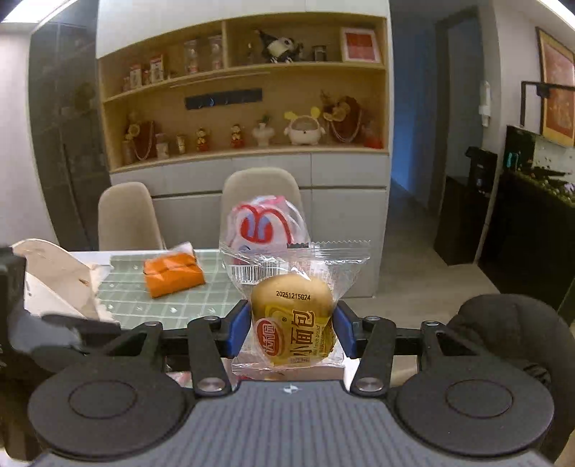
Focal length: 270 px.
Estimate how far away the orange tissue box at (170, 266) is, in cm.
67.2
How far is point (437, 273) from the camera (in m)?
1.930
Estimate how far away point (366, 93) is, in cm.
138.5
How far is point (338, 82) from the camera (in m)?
1.367
